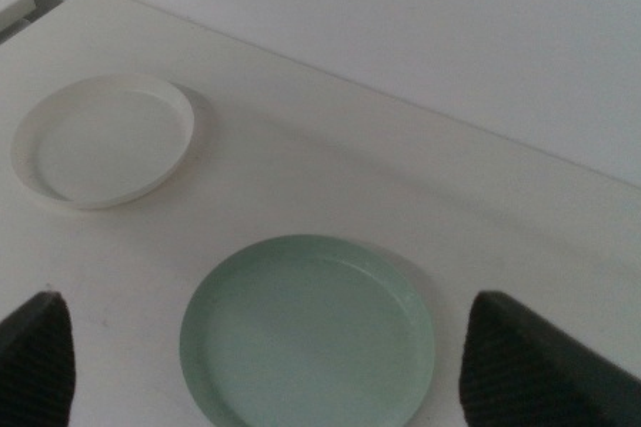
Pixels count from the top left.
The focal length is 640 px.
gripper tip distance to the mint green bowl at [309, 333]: 39.4 cm
